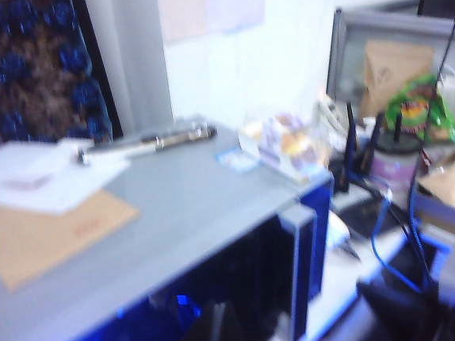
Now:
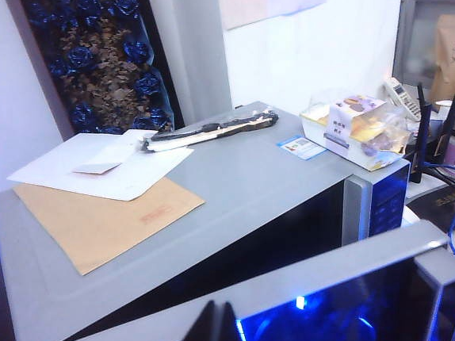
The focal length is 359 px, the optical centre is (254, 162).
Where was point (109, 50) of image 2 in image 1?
[44, 58]
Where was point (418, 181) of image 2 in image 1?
[347, 191]
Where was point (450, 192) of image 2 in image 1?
[374, 201]
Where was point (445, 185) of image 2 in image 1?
[370, 194]
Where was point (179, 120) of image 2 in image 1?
[118, 130]
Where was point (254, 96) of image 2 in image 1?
[195, 108]
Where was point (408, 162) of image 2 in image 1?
[332, 175]
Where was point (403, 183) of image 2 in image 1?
[327, 193]
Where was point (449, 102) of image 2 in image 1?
[374, 120]
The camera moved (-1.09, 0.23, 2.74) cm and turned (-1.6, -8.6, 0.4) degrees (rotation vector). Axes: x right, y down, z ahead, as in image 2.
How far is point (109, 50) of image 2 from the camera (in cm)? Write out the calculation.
Same point in image 1: (44, 58)
Lens distortion: small
Without the rotation = (44, 58) rotated by (1.6, 8.6, -0.4) degrees = (109, 56)
Disparity in y = 56 - 50 = 6 px, too small to triangulate
Estimated depth ≈ 67.9 cm
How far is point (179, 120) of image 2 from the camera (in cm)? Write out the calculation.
Same point in image 1: (118, 130)
Lens distortion: small
Without the rotation = (118, 130) rotated by (1.6, 8.6, -0.4) degrees = (176, 122)
Disparity in x = 176 - 179 = -3 px, too small to triangulate
Estimated depth ≈ 75.1 cm
